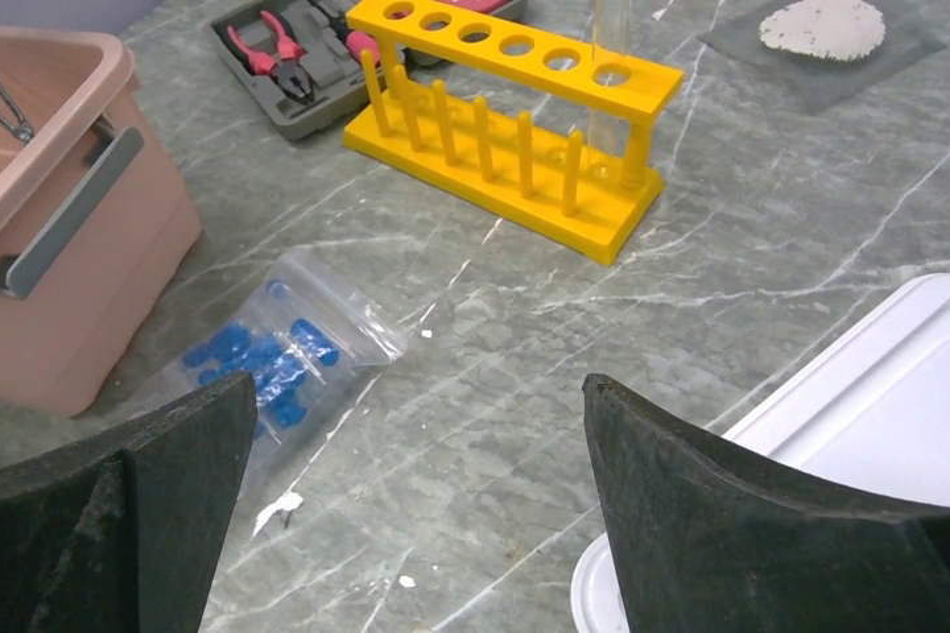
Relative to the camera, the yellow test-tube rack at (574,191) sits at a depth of 36 cm.
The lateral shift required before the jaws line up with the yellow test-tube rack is 9 cm right.
